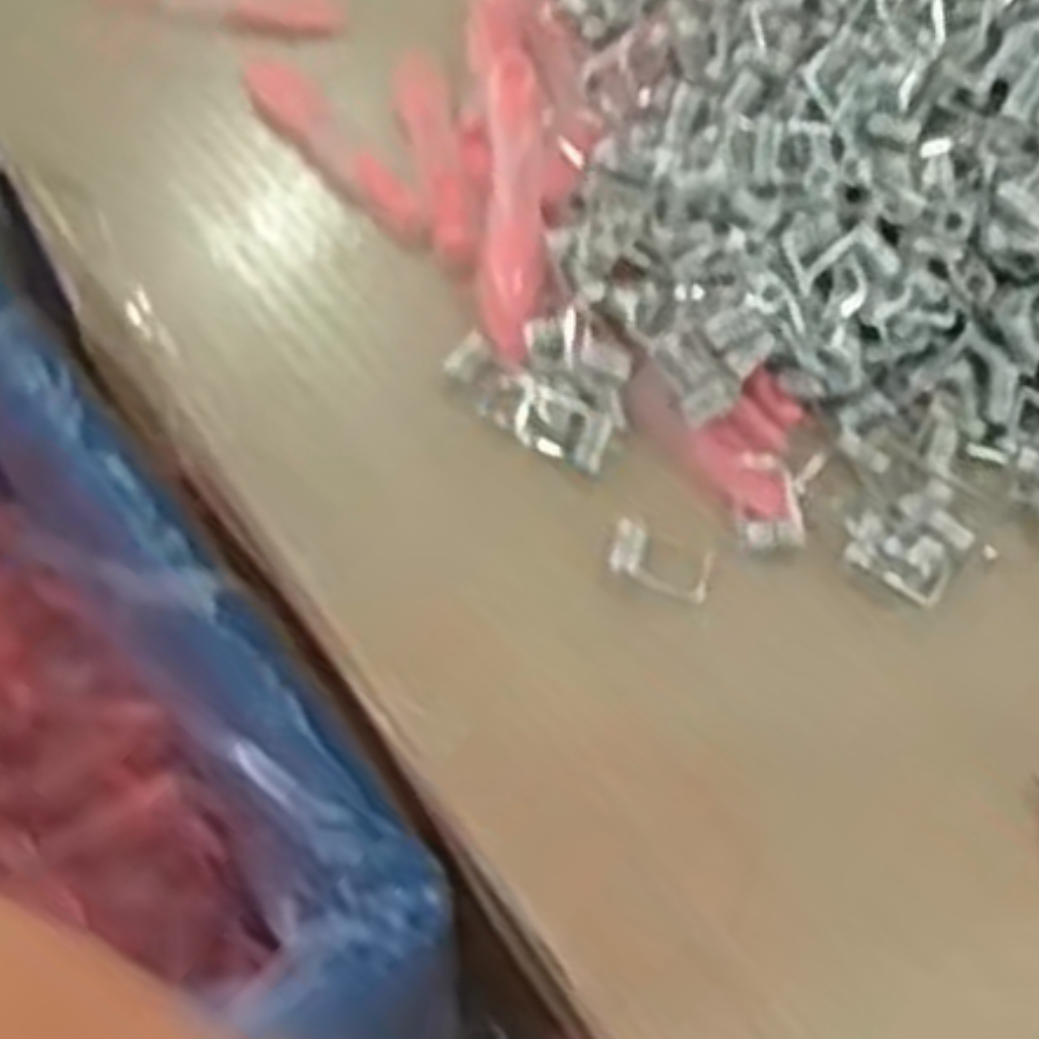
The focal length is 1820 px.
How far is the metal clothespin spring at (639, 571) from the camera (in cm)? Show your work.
Opposite edges: (610, 541), (710, 583)
True span ~ 2.5 cm
Span in the image = sqrt((710 - 610)**2 + (583 - 541)**2) = 108 px
Distance from the camera = focal length * true span / span in the image = 1820 * 2.5 / 108 = 42.1 cm
